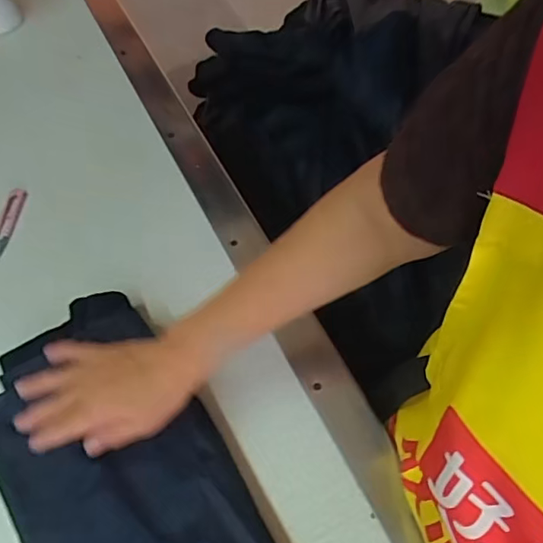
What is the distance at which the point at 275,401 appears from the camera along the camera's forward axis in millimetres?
507

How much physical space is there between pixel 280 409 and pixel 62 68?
59.0 cm

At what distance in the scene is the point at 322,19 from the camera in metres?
0.954

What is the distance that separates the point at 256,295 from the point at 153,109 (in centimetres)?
40.8

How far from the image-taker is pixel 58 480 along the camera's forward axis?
1.512ft

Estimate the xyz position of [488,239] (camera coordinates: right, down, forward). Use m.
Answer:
(0.102, -0.015, 0.238)

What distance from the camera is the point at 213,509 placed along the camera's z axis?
436 millimetres

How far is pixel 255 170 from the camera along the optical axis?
1.034m

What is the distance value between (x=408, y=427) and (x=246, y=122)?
2.430ft

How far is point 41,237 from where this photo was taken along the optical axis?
2.172 feet

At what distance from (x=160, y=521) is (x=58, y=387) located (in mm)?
142

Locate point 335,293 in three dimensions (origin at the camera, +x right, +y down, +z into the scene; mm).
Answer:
(53, 19, 428)

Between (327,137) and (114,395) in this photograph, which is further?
(327,137)

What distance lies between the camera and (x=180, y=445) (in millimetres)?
466

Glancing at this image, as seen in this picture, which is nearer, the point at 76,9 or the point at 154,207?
the point at 154,207

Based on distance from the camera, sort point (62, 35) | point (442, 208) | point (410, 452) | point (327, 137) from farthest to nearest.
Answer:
point (327, 137), point (62, 35), point (410, 452), point (442, 208)

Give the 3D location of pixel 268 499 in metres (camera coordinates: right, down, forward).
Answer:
(-0.003, 0.207, 0.467)

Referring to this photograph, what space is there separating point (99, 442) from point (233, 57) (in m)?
0.775

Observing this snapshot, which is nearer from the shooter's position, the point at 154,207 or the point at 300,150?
the point at 154,207

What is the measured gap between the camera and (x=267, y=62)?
938 mm

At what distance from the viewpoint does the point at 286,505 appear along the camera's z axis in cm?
46.5

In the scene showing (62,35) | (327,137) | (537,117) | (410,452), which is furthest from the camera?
(327,137)

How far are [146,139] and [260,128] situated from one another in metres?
0.355
